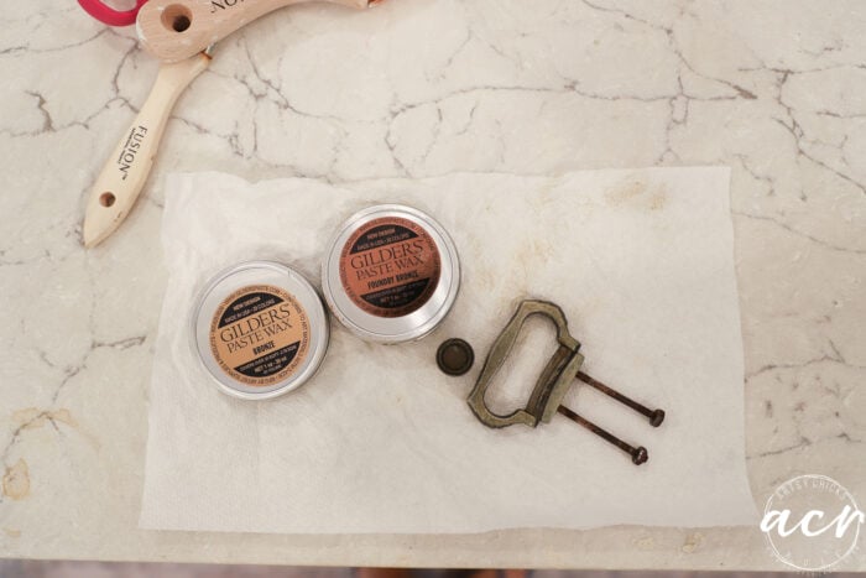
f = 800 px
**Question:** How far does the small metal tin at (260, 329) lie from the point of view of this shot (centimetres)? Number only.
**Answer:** 36.0

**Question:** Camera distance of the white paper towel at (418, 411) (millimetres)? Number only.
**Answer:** 368

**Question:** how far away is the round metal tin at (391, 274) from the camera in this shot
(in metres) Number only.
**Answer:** 0.357

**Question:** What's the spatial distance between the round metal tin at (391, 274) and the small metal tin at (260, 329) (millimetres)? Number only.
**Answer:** 65

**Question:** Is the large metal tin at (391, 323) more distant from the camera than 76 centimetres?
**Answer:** No

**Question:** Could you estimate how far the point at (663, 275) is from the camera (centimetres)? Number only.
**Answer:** 37.0

